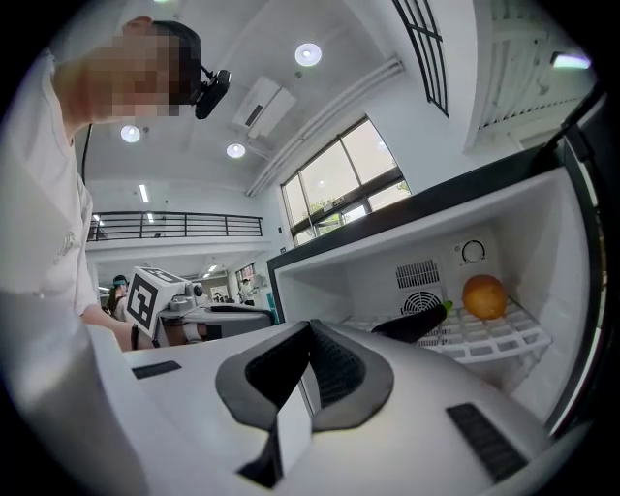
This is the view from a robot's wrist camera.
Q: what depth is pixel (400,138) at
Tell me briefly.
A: Somewhere near 2.17 m.
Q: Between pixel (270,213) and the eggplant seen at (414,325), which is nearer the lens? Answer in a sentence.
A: The eggplant seen at (414,325) is in front.
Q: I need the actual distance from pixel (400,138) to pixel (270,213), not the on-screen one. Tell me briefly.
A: Looks like 4.19 m.
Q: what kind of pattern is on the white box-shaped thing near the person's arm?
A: It has a black-and-white square fiducial-style marker on it.
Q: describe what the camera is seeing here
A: A wrist or gripper camera looks past dark gripper jaws at an open small fridge holding produce, with a person wearing a head-mounted device on the left in a bright high-ceilinged room.
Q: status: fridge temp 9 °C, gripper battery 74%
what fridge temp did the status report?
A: 9 °C
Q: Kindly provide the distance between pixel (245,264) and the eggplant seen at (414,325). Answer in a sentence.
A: It's about 6.18 m.
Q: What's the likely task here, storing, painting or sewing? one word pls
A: Storing
